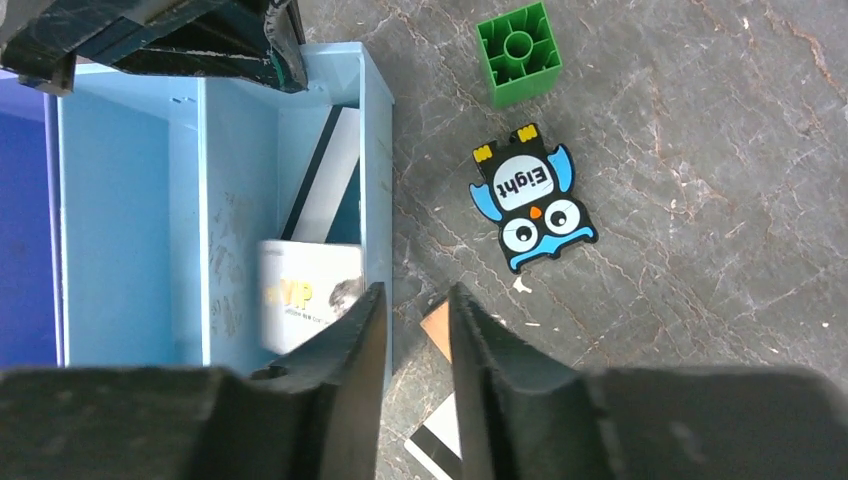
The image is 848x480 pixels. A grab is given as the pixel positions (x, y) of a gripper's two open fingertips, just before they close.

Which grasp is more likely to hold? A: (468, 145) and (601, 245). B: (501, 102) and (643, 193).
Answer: A

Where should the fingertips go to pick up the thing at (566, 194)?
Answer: [[464, 227], [593, 169]]

